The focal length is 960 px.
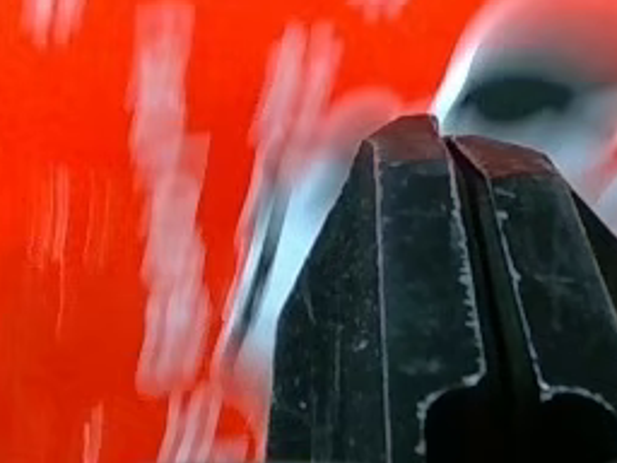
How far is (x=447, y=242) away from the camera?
0.240ft

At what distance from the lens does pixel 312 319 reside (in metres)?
0.08

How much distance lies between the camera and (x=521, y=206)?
7.7 centimetres

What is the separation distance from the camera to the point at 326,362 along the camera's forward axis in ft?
0.23

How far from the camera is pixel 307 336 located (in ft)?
0.24

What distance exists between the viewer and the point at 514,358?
67 mm

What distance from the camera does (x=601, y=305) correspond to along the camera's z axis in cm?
7.0
